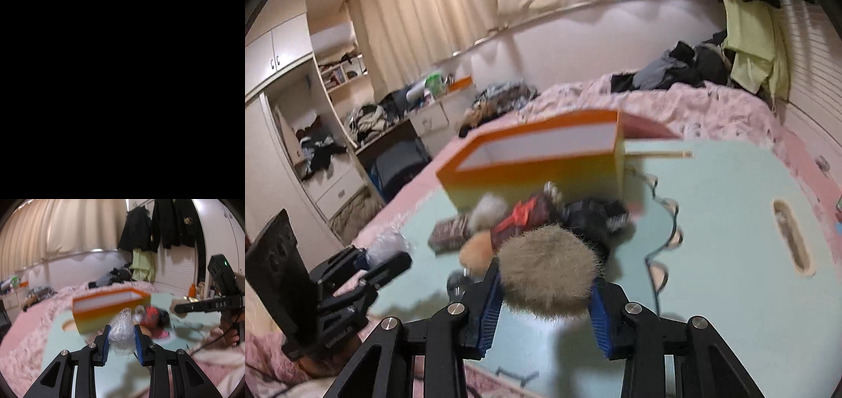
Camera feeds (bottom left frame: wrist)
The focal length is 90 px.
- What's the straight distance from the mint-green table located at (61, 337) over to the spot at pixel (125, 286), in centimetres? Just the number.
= 72.6
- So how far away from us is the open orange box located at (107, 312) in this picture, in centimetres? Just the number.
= 23.5
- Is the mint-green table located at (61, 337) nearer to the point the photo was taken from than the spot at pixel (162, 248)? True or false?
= True
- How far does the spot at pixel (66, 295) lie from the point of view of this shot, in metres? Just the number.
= 0.854
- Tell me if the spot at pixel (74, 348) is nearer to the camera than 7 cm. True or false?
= False
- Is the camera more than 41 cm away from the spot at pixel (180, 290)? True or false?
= True
